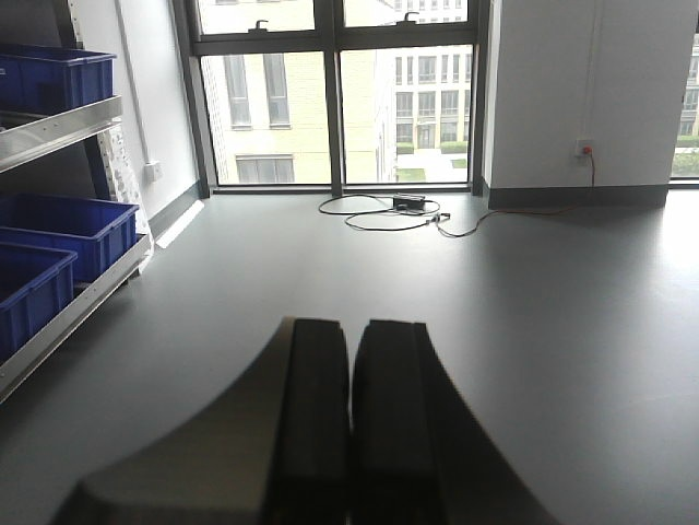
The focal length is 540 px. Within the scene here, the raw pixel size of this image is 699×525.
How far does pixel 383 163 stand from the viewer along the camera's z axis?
319.9 cm

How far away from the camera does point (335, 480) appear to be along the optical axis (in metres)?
0.077

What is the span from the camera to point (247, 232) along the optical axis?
2757 mm

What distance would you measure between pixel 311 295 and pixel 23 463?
3.486ft

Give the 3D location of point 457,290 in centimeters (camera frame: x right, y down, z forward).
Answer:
(46.2, 19.8, 207.8)

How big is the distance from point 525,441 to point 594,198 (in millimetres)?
1878

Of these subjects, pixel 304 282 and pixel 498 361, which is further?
pixel 304 282

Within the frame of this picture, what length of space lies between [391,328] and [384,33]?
9.996 ft

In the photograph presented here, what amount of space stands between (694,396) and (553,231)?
3.888ft

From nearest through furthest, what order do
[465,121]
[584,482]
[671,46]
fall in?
1. [584,482]
2. [671,46]
3. [465,121]

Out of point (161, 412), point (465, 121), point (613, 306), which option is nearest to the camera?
point (161, 412)

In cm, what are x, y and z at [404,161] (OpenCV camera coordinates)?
(39.9, -45.7, 318.0)

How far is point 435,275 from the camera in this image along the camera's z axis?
2.206 m

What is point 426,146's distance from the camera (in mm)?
3135

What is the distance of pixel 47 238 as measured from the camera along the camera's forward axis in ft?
5.840

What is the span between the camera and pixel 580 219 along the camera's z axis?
268.7 centimetres

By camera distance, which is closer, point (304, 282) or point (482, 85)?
point (304, 282)

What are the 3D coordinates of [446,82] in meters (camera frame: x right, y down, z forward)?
(0.605, -0.865, 2.998)

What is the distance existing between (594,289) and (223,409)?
218.6cm

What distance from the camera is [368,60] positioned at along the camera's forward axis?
300.2 centimetres

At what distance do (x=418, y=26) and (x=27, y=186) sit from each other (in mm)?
2045

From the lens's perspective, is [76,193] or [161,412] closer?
[161,412]

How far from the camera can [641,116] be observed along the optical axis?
2.698 m
